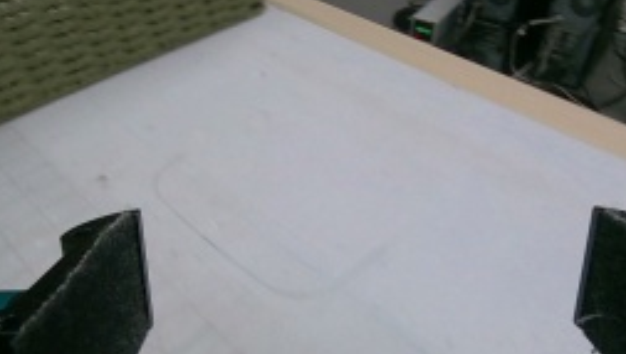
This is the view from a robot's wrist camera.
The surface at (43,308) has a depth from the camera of 0.064 m.
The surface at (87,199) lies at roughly 0.317 m from the camera.
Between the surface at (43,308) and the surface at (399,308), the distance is 0.211 m.
